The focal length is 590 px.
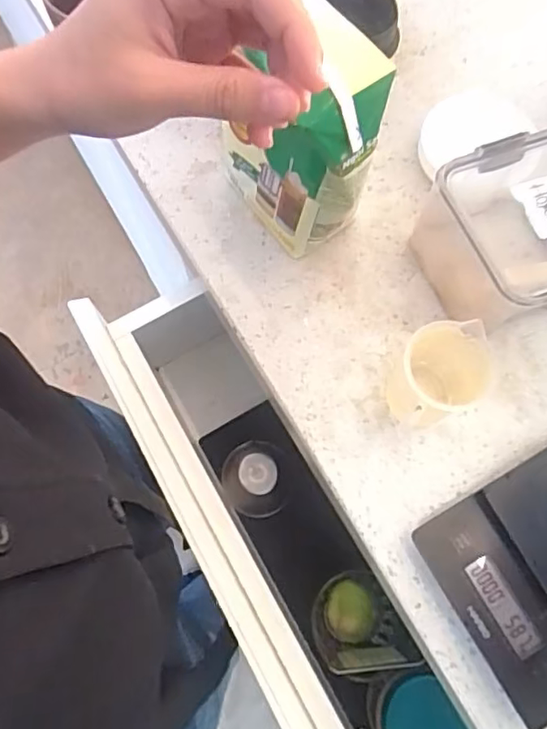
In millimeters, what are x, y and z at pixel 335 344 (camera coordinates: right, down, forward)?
(46, -17, 436)

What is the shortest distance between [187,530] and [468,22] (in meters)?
0.515

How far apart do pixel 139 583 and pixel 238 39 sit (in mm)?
225

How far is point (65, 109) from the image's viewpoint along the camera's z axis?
0.209 meters

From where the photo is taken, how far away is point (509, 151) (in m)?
0.374

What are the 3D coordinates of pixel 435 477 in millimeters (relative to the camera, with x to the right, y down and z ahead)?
(109, 74, 412)

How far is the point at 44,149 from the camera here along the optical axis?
4.292 ft

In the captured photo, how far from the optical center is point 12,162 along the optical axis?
1.343m

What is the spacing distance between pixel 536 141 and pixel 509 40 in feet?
0.676

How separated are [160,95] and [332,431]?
277 millimetres

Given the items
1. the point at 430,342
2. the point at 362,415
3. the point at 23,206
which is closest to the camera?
the point at 430,342

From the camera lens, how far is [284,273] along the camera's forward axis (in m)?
0.451

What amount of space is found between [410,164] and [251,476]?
322 mm

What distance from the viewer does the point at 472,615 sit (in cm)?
37.2

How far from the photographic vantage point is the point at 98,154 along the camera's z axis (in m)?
1.233

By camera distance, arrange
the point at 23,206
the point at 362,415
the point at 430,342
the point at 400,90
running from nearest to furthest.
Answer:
the point at 430,342, the point at 362,415, the point at 400,90, the point at 23,206

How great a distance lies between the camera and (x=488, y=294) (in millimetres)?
439

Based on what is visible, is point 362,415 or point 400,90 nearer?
point 362,415

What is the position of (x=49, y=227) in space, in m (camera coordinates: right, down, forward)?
(-0.518, -0.318, 1.311)

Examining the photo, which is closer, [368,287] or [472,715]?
[472,715]

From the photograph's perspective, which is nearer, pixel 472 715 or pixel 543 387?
pixel 472 715

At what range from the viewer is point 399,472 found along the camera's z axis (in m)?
0.413

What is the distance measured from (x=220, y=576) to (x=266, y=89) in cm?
37.8
